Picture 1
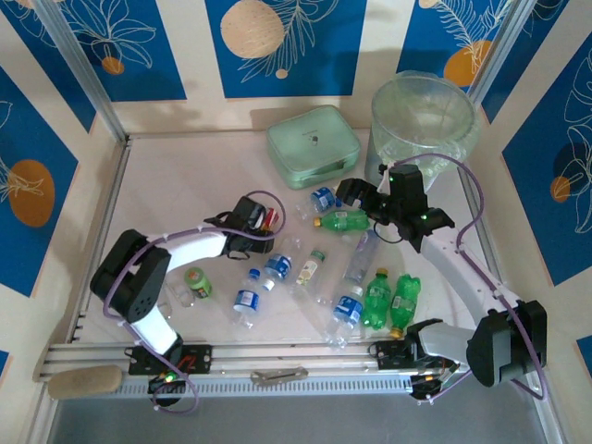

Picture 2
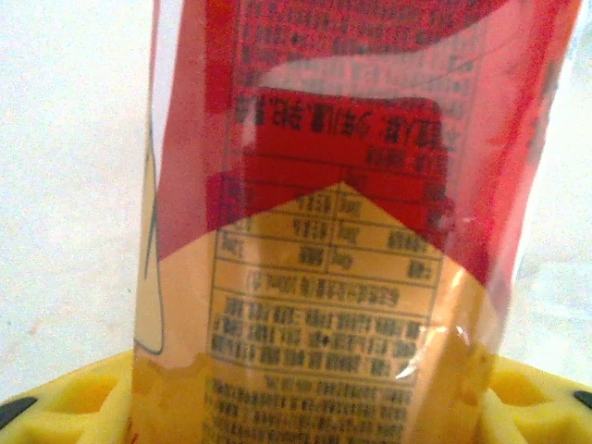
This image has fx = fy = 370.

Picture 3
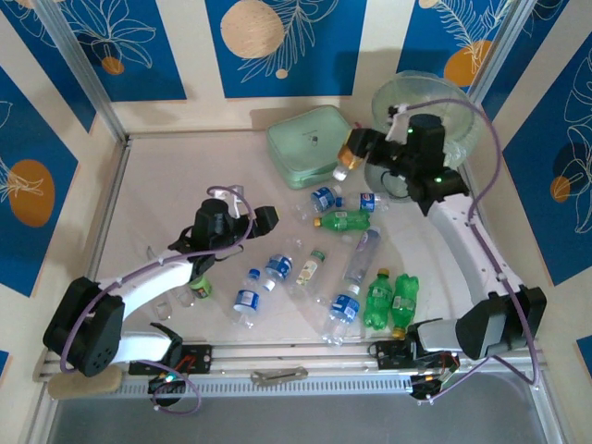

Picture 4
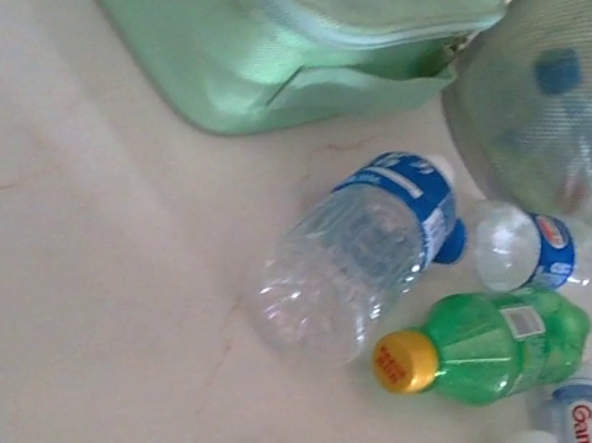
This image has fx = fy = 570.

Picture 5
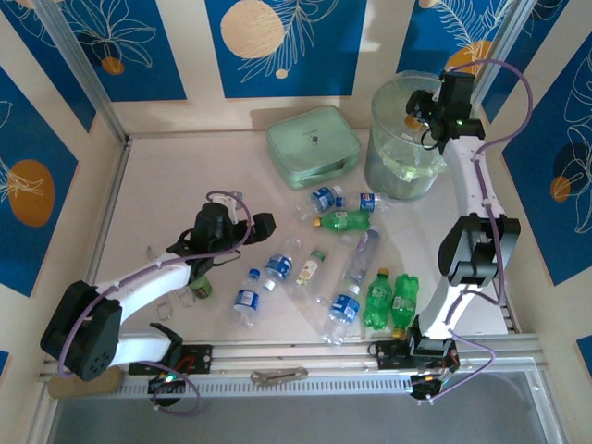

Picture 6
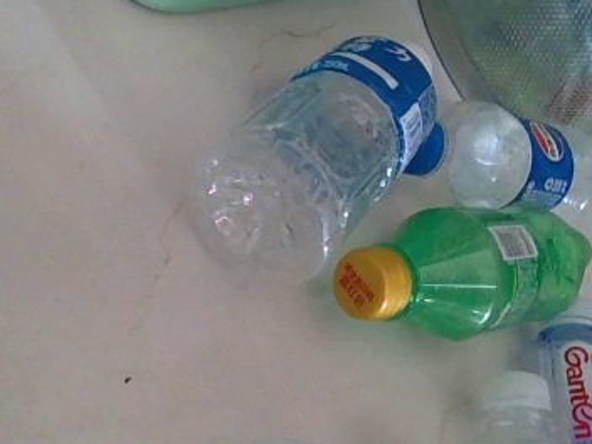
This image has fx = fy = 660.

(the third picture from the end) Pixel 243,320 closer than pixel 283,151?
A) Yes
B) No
A

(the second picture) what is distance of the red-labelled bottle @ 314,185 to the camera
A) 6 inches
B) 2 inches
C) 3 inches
B

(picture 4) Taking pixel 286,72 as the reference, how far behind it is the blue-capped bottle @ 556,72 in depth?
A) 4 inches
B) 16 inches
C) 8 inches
A

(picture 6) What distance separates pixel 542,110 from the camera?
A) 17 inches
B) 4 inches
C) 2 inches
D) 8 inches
A

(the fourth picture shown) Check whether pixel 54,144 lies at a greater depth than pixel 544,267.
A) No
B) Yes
A

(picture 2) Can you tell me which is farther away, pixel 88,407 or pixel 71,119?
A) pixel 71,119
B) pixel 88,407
A

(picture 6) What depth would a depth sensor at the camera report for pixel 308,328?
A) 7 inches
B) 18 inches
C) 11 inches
C

